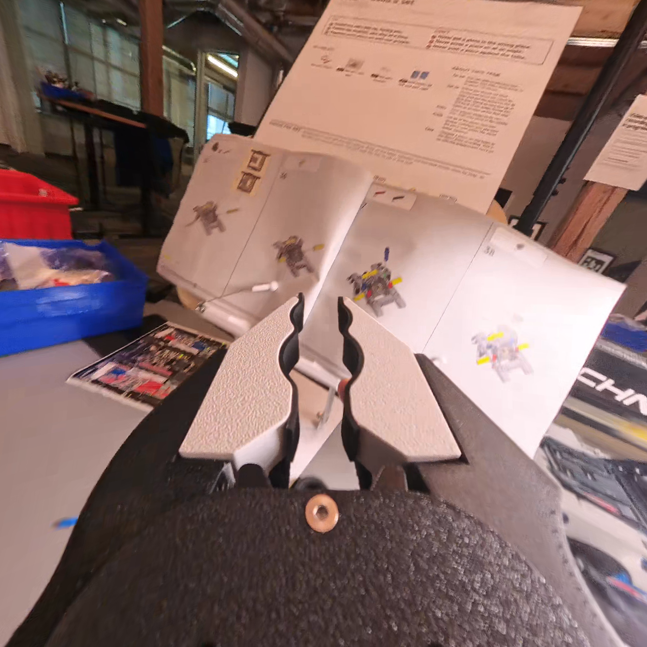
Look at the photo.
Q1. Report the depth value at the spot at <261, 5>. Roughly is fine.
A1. 3.3 m

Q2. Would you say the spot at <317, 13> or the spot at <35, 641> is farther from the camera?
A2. the spot at <317, 13>

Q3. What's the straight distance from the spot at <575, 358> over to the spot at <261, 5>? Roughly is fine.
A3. 5.1 m

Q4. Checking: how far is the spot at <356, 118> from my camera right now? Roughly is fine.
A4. 0.3 m

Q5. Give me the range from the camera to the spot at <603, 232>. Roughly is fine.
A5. 3.6 m

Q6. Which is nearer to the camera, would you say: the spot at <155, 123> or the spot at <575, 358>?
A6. the spot at <575, 358>

